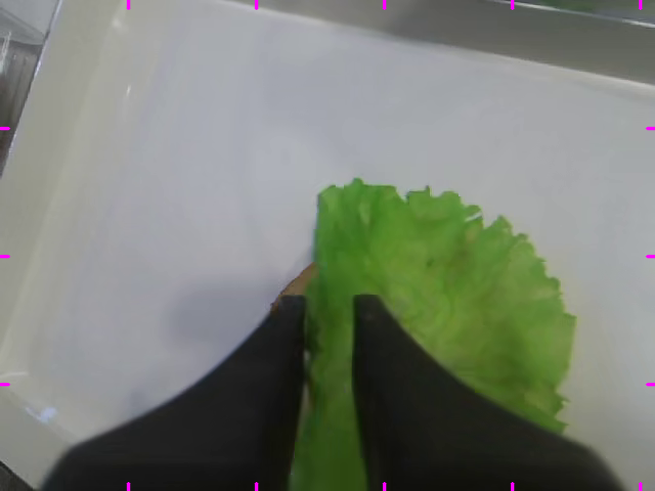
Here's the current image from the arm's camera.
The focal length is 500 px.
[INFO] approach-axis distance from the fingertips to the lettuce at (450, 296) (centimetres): 3.9
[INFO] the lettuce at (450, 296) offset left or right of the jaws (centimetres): right: 4.0
